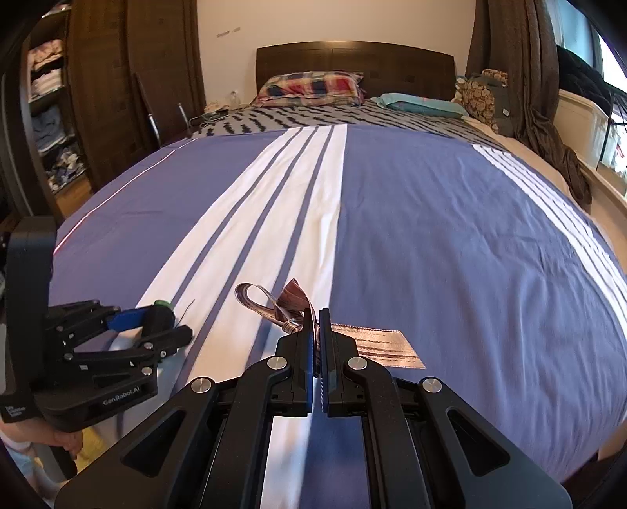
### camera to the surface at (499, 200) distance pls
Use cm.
35.0cm.

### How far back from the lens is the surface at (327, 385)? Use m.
0.070m.

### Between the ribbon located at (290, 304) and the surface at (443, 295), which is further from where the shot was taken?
The surface at (443, 295).

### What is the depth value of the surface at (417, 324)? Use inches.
6.8in.

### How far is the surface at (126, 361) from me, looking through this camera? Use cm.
10.6cm.

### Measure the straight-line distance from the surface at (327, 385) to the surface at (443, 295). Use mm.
162mm.

